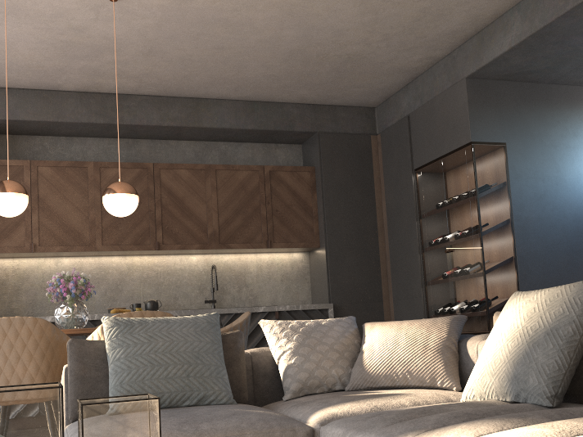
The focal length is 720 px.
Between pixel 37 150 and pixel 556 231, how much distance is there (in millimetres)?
4929

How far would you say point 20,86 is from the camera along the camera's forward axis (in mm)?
6661

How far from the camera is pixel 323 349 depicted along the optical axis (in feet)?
10.9

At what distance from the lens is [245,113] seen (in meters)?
7.39

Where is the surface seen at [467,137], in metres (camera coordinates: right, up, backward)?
(1.50, 0.69, -6.22)

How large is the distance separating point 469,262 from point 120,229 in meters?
3.25

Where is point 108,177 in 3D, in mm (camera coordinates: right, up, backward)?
(-1753, 393, -6967)

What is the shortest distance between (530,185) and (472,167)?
22.4 inches

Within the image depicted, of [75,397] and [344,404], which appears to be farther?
[75,397]

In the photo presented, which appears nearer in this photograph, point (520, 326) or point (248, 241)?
point (520, 326)

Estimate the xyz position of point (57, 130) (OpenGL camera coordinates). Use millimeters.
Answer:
(-2252, 844, -7034)

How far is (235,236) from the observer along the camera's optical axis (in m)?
7.27

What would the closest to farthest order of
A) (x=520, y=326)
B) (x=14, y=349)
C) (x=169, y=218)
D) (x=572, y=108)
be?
(x=520, y=326) → (x=14, y=349) → (x=572, y=108) → (x=169, y=218)

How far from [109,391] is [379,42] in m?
4.18

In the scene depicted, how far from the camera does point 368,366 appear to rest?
10.6ft

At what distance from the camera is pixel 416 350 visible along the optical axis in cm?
320

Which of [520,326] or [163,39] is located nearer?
[520,326]

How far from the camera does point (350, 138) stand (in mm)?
7706

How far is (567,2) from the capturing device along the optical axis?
16.6 feet

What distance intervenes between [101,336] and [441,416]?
234 cm

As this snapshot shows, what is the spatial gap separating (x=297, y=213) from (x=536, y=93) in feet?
8.49

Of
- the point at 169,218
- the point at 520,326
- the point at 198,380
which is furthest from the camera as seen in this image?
the point at 169,218

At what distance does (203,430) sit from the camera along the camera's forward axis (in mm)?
2476
